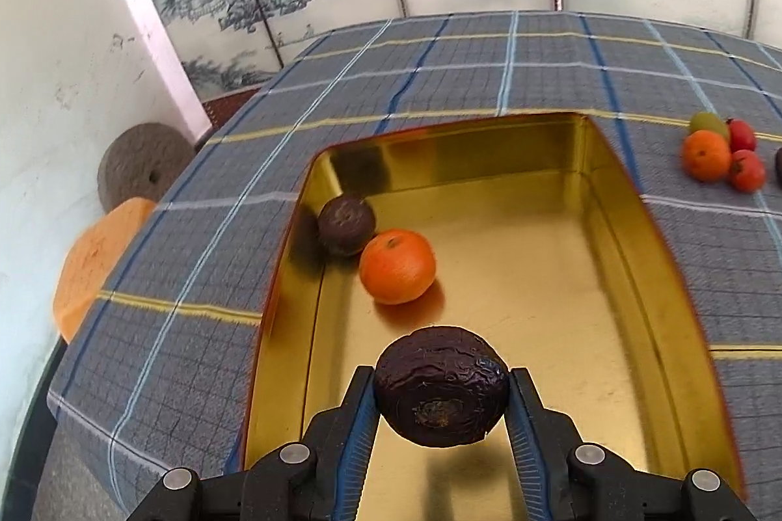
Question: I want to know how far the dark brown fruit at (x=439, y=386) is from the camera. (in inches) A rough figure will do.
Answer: Approximately 4 inches.

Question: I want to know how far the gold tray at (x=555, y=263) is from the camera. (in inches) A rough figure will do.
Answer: Approximately 9 inches.

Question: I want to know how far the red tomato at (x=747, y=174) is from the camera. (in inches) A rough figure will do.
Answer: Approximately 8 inches.

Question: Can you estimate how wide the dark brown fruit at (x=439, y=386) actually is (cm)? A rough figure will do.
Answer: Looks like 4 centimetres.

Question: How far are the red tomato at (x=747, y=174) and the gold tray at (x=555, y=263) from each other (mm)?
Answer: Around 164 millimetres.

